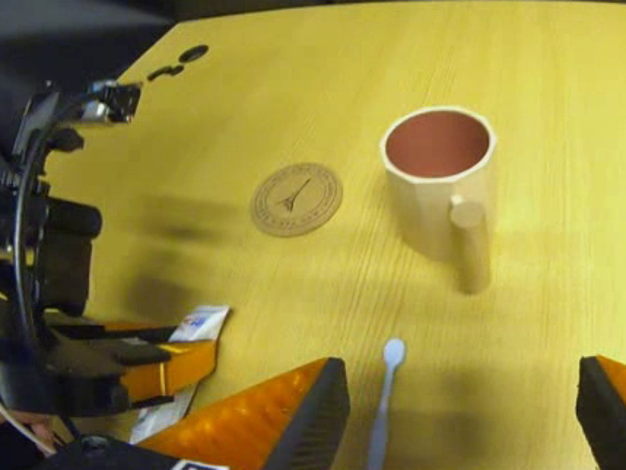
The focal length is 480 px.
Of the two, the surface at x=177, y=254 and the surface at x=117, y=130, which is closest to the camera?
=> the surface at x=177, y=254
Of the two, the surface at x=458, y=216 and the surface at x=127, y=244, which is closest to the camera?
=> the surface at x=458, y=216
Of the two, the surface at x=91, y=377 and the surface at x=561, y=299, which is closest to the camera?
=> the surface at x=91, y=377
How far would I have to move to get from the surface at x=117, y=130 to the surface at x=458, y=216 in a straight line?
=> approximately 55.0cm
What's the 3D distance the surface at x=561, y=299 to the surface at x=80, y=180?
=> approximately 57.6cm
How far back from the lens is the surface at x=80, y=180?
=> approximately 57.5cm
